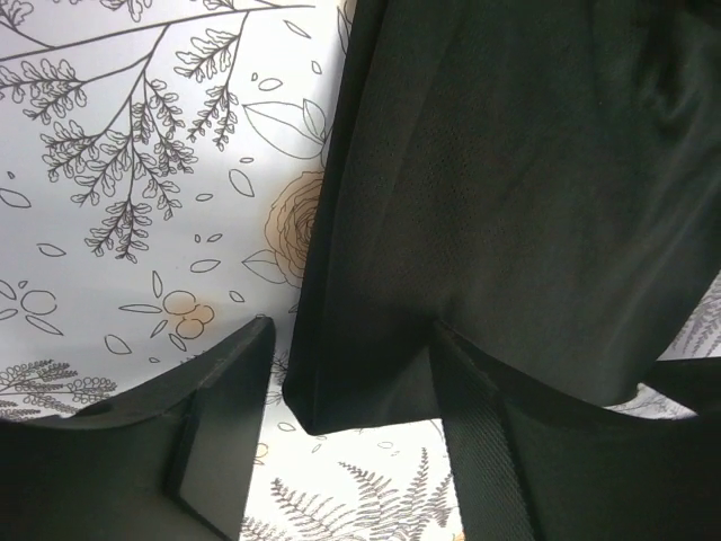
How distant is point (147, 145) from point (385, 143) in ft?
0.212

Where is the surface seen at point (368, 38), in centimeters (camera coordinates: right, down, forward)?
(0.5, -6.4, 12.0)

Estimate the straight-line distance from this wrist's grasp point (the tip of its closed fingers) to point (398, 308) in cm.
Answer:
1.9

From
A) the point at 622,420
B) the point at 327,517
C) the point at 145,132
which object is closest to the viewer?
the point at 622,420

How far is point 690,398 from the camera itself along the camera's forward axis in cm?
24.2

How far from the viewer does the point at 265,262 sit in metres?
0.142

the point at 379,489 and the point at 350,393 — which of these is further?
the point at 379,489

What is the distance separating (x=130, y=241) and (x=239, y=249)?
31 mm

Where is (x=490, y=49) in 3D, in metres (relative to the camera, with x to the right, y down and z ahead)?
(0.041, -0.066, 0.128)

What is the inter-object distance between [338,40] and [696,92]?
133mm

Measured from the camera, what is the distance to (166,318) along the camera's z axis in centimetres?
13.7

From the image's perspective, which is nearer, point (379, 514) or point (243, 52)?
point (243, 52)

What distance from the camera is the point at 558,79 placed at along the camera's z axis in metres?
0.141

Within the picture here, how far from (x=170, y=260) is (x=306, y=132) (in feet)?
0.182

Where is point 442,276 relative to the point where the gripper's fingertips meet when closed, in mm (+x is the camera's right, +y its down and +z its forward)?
(33, -17, 5)

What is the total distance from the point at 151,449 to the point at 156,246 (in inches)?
2.93

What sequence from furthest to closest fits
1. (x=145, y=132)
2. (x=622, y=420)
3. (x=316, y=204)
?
(x=316, y=204) → (x=145, y=132) → (x=622, y=420)

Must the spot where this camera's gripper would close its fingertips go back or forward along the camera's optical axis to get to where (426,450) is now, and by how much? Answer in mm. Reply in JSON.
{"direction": "forward", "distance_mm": 63}

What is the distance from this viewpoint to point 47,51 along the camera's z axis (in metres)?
0.101

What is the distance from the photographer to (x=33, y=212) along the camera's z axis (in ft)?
0.369

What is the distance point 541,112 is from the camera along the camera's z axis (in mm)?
144

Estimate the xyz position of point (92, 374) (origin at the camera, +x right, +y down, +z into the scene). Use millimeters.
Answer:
(-80, 31, 135)

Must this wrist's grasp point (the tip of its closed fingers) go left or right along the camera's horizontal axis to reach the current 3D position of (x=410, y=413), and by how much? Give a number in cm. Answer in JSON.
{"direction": "right", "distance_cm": 2.5}

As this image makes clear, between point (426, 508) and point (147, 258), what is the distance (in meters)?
0.193

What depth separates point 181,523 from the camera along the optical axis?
7.9cm

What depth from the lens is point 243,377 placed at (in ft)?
0.394

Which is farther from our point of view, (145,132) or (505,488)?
(145,132)
